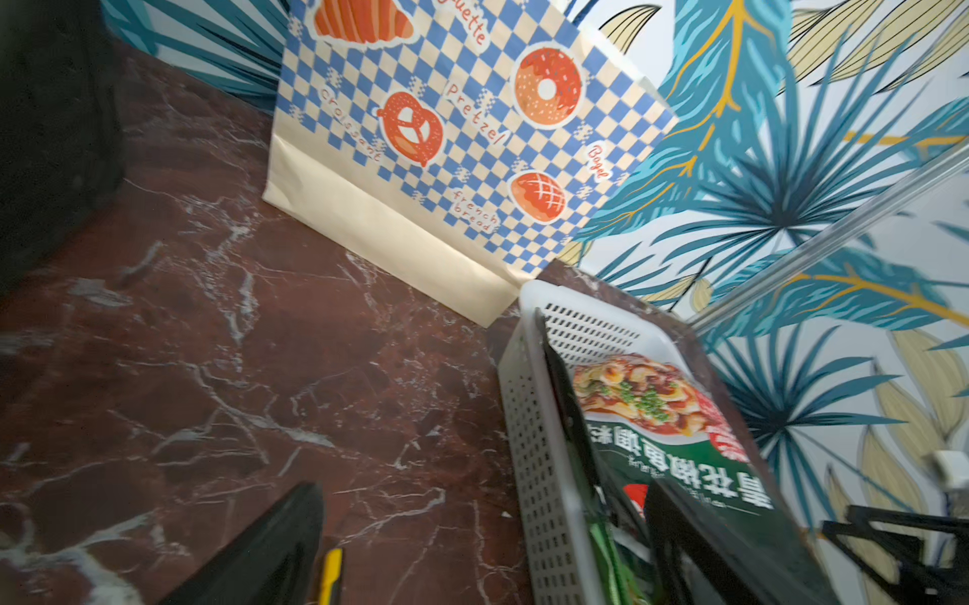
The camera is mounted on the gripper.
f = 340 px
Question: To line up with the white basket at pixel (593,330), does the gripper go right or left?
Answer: right

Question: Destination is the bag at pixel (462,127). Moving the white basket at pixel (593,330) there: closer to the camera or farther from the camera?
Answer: closer

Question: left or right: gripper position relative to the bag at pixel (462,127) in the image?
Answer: right

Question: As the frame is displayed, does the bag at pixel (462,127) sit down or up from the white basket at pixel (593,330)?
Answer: up

